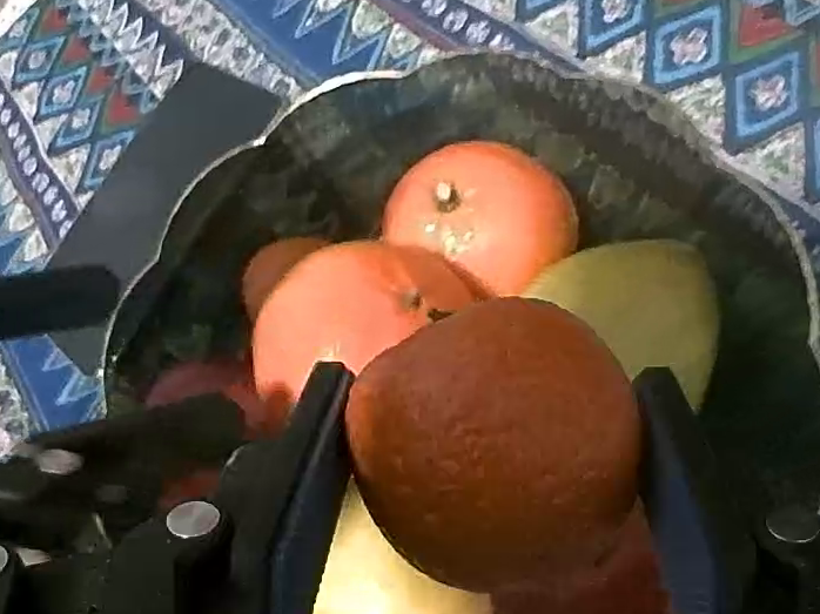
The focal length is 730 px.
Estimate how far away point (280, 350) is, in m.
0.185
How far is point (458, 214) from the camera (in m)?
0.225
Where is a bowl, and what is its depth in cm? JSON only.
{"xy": [639, 173], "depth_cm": 22.9}
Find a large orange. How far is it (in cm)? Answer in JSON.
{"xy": [496, 438], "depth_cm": 9.2}
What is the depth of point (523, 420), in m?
0.092
